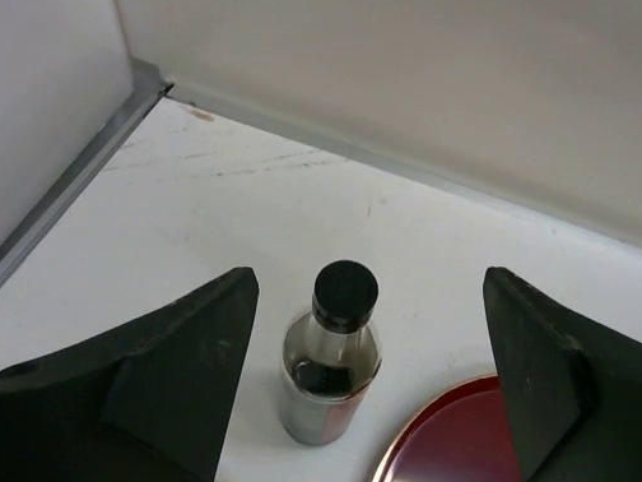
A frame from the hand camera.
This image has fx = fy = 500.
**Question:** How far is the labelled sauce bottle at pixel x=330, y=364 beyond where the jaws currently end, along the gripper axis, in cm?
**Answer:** Roughly 4 cm.

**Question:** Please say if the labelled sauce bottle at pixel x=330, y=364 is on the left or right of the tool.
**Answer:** Left.

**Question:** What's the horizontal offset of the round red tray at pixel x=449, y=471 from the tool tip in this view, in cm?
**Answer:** Right 6 cm.

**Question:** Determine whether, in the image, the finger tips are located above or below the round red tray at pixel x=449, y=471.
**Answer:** Above.

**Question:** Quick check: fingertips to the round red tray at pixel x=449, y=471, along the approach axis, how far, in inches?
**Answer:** Roughly 1 in.

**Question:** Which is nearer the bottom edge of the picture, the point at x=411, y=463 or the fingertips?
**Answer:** The point at x=411, y=463.

